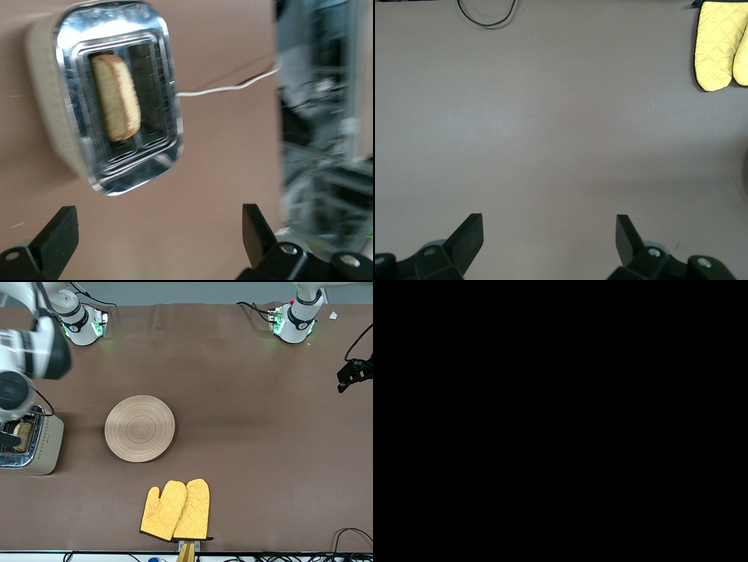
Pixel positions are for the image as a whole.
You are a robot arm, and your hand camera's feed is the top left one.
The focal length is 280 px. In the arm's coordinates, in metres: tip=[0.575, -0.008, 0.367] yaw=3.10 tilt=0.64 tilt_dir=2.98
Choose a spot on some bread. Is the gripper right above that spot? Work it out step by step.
Bread: at (116, 106)
Going straight down, the gripper lands at: (38, 111)
Offset right in the picture ≈ 0.051 m
Offset up in the picture ≈ 0.031 m
Picture right, in the arm's axes = (cos(yaw), sin(yaw)) = (cos(3.10), sin(3.10)) = (-0.999, 0.042)
Picture up, in the arm's axes = (-sin(yaw), cos(yaw)) = (-0.042, -0.999)
Move = offset right * picture right + offset up * picture up = 0.051 * (-0.999, 0.042) + 0.031 * (-0.042, -0.999) = (-0.052, -0.029) m
Target = tip + move = (0.575, -0.008) + (-0.052, -0.029) = (0.523, -0.037) m
Distance to move = sqrt((-0.052)^2 + (-0.029)^2) = 0.060 m
Lined up (within 0.02 m)? 0.060 >= 0.02, so no
